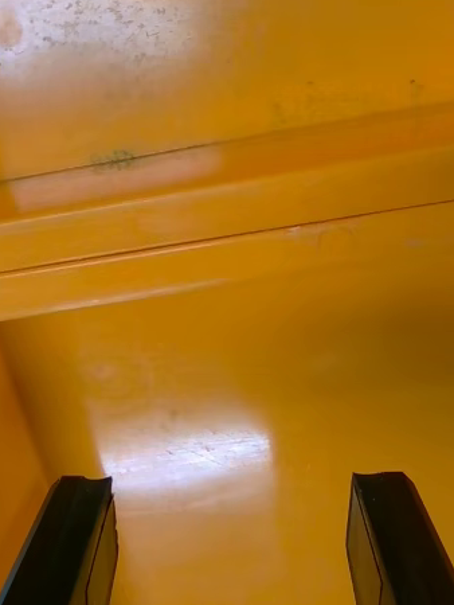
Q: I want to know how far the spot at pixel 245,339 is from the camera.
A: about 234 millimeters
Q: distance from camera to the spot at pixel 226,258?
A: about 151 millimeters
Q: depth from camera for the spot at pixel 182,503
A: about 275 millimeters
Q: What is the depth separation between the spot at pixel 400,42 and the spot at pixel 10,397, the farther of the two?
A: about 72 millimeters
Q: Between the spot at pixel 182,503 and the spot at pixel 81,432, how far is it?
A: about 62 millimeters
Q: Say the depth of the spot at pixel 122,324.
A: about 236 millimeters
